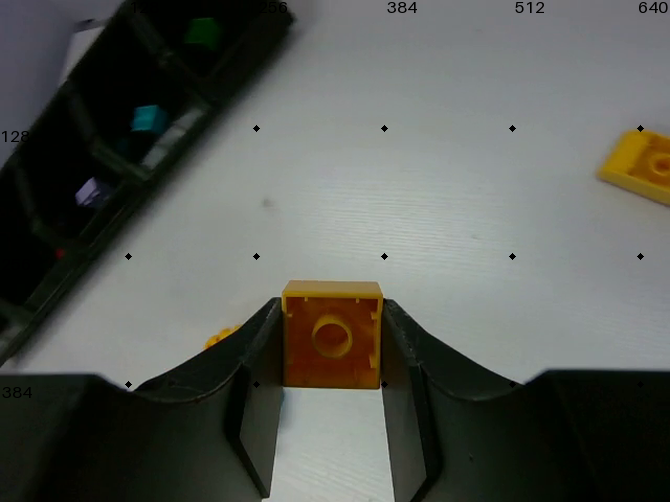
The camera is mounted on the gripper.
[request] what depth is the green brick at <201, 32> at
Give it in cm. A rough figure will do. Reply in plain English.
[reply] Estimated at 47 centimeters.
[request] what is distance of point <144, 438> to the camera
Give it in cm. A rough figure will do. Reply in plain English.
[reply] 5 centimeters.
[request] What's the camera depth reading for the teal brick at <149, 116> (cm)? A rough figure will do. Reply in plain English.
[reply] 49 centimeters.
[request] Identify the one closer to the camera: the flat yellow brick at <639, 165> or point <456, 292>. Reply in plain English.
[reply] Looks like the flat yellow brick at <639, 165>.
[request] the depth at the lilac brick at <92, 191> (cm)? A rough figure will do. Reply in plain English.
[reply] The camera is 50 centimeters from the lilac brick at <92, 191>.
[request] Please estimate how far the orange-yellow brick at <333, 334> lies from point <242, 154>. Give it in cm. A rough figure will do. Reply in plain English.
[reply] 35 centimeters
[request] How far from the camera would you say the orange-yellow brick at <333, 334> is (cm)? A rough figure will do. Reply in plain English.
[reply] About 13 centimeters.
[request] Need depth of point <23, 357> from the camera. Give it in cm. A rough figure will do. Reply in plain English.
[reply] Depth: 56 centimeters.
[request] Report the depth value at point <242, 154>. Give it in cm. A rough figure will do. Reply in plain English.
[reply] Point <242, 154> sits about 44 centimeters away.
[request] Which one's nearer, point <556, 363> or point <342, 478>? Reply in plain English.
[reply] Point <556, 363> is in front.
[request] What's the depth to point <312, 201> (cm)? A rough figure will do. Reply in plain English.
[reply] It's about 38 centimeters away.
